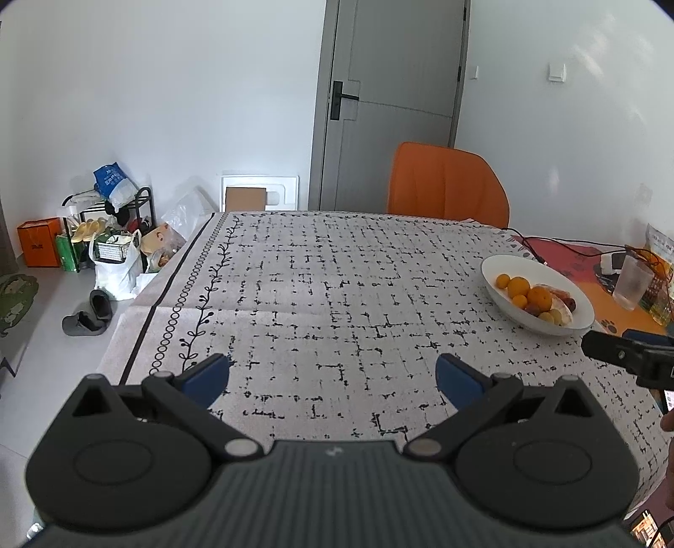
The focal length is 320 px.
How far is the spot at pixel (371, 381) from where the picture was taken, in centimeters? About 28.6 cm from the camera.
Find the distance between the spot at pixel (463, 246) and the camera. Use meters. About 0.584 m.
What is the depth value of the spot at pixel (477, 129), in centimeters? Approximately 148.6 cm.
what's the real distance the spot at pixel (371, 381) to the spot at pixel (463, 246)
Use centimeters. Close to 40.7 cm.
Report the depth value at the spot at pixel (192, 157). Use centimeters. I'd say 162.1 cm.
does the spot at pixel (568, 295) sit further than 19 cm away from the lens Yes
